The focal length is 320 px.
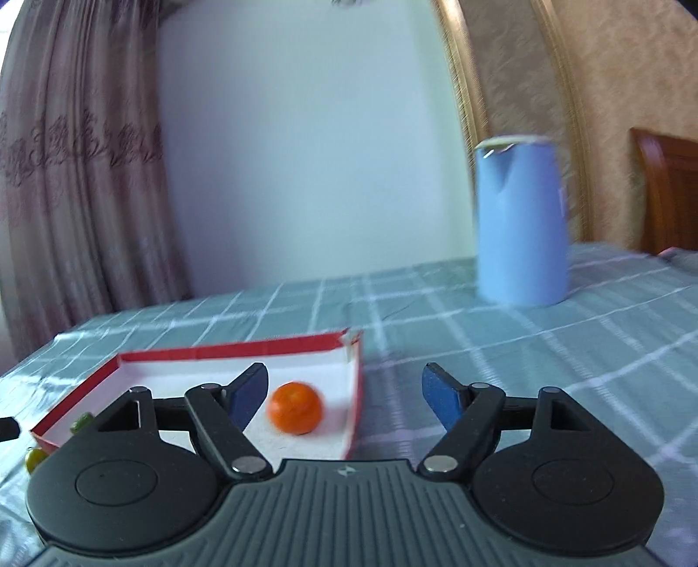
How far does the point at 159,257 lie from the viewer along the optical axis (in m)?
1.249

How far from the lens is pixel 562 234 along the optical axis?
14.61 inches

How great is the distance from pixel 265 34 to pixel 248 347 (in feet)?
4.138

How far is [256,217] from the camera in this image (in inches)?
47.75

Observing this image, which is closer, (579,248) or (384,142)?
(579,248)

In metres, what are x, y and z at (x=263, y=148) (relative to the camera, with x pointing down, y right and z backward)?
(-0.539, -0.311, -1.119)

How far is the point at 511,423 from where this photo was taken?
8.2 centimetres

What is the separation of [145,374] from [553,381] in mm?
454

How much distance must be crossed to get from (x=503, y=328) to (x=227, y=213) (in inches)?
45.92

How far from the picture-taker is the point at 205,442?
6.4 centimetres

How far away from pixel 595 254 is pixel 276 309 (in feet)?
2.202

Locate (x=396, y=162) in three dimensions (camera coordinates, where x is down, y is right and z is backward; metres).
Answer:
(-0.430, 0.167, -1.022)

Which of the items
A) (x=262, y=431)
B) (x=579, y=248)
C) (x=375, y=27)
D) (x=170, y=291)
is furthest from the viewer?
(x=170, y=291)

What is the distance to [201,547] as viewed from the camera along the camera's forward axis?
34 mm

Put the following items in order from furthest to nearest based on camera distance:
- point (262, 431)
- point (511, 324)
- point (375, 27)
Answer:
point (375, 27)
point (511, 324)
point (262, 431)

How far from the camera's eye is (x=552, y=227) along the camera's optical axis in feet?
1.197

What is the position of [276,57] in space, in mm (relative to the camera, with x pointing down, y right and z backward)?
(-890, -265, -990)

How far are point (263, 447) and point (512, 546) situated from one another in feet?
0.754

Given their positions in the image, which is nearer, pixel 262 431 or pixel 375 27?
pixel 262 431

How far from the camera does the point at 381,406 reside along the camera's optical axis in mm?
261

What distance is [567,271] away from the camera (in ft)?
1.276

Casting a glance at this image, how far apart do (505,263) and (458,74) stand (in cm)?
72.4

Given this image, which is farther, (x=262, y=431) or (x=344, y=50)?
(x=344, y=50)
